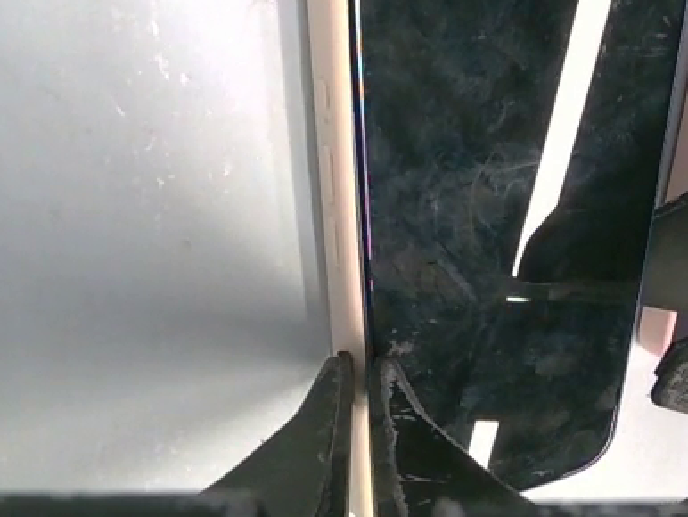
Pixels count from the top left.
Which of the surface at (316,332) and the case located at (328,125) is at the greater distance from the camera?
the surface at (316,332)

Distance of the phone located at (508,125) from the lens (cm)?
13.5 centimeters

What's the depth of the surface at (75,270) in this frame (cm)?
11.3 centimeters

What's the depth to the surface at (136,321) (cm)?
12.3 centimeters

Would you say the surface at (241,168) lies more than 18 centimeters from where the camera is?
no

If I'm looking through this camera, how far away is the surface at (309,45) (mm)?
123 millimeters

